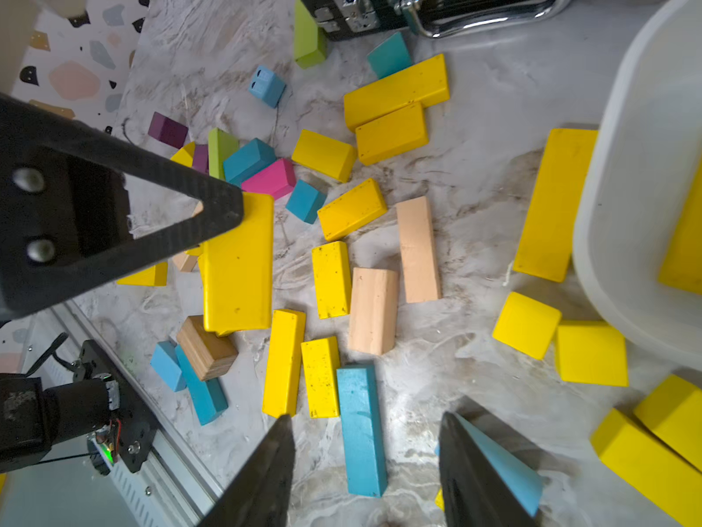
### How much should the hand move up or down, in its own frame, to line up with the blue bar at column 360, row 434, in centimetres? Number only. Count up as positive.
-12.8

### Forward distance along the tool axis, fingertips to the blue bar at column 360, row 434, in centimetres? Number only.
8.9

